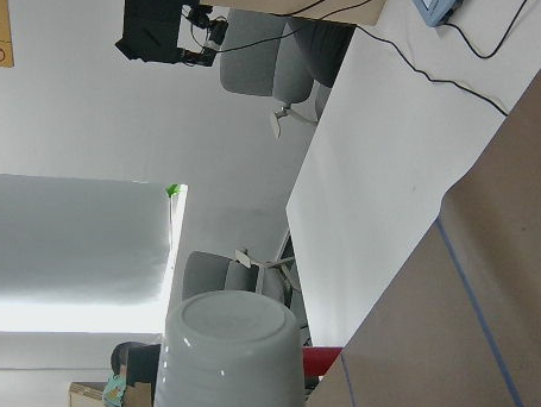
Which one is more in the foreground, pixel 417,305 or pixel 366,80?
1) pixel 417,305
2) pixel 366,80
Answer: 1) pixel 417,305
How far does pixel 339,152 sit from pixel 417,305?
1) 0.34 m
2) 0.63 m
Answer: 2) 0.63 m
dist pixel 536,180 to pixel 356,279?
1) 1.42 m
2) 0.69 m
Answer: 2) 0.69 m
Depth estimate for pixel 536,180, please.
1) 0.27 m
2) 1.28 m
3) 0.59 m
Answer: 3) 0.59 m
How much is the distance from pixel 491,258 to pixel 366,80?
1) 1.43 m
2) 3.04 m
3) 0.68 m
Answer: 3) 0.68 m
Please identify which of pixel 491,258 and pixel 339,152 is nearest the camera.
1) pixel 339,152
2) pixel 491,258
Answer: 2) pixel 491,258
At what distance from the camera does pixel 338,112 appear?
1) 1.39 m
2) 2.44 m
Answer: 1) 1.39 m
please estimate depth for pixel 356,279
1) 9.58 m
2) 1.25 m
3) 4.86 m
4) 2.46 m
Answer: 2) 1.25 m
